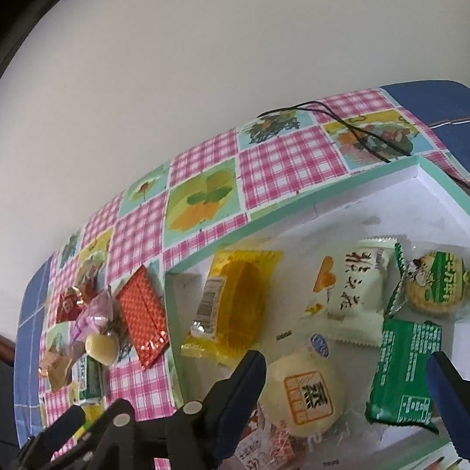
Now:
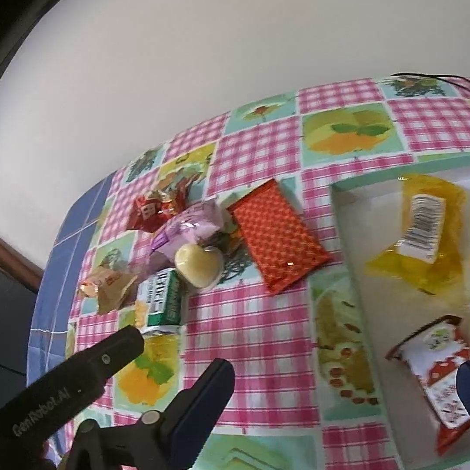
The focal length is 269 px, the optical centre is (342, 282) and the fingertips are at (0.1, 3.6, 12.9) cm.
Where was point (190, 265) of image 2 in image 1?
[95, 351]
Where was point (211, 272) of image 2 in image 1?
[112, 353]
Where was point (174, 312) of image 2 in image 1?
[95, 387]
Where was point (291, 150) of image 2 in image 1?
[158, 231]
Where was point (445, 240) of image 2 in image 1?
[224, 319]
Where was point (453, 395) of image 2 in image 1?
[252, 455]
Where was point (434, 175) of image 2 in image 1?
[249, 238]
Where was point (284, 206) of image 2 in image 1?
[147, 293]
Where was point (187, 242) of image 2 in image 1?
[92, 332]
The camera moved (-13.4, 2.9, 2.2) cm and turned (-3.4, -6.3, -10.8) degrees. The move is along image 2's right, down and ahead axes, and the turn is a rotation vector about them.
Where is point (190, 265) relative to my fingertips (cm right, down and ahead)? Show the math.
In image 1: (95, 351)
Lens distortion: too large to triangulate
Depth ≈ 21.0 cm
Right of the camera ≈ -13.5 cm
Down from the camera ≈ -1.5 cm
Offset = (right, down, depth) − fingertips = (-13.5, -1.5, 21.0) − (0.1, 3.6, 12.9) = (-13.6, -5.1, 8.1) cm
Between the fingers? no
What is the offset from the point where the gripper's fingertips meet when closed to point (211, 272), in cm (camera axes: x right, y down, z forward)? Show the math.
In image 1: (112, 353)
Lens distortion: too large to triangulate
Depth ≈ 22.7 cm
Right of the camera ≈ -12.2 cm
Down from the camera ≈ -0.9 cm
Offset = (right, down, depth) − fingertips = (-12.2, -0.9, 22.7) − (0.1, 3.6, 12.9) = (-12.3, -4.5, 9.8) cm
Between the fingers? no
